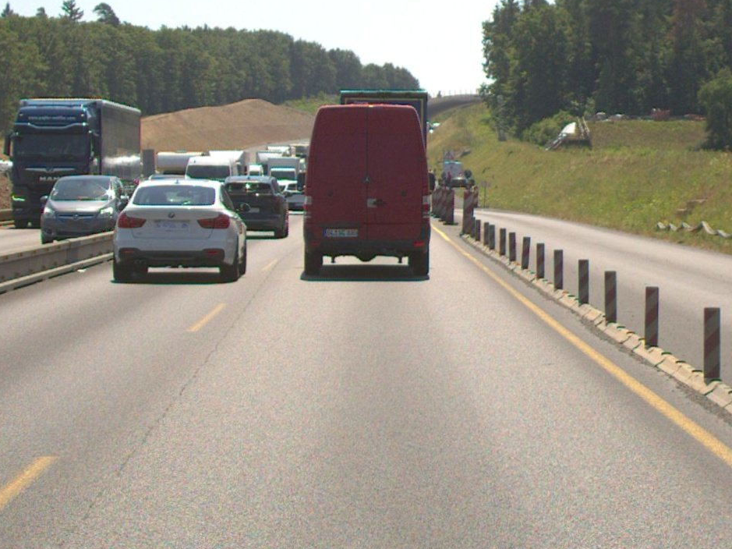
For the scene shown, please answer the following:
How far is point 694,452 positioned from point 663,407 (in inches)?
120

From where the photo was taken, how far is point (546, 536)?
11.4 metres

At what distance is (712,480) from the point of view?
13.5 meters

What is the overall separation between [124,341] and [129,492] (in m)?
11.9

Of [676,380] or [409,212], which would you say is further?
[409,212]

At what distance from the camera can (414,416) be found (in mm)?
17177

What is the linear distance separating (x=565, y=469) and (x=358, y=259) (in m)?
27.5

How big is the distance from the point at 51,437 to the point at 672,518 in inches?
189

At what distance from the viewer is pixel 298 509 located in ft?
40.4

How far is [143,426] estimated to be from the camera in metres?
16.3

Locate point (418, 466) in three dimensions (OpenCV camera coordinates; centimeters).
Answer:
(28, 102, 1432)

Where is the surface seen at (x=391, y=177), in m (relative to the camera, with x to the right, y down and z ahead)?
(0.39, -1.44, 39.98)

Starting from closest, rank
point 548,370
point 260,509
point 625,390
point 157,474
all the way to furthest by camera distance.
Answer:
1. point 260,509
2. point 157,474
3. point 625,390
4. point 548,370

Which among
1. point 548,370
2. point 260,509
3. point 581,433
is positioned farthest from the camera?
point 548,370

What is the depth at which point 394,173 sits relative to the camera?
40.0 meters

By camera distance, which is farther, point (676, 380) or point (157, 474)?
point (676, 380)

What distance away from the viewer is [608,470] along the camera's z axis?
14023 millimetres

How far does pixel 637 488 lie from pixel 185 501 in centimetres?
225

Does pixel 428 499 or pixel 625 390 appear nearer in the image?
pixel 428 499

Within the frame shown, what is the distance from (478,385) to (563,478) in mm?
6167

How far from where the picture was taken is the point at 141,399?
18244mm

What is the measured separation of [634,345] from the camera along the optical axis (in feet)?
80.7

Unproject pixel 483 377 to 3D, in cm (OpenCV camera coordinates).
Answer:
(90, 78, 2045)
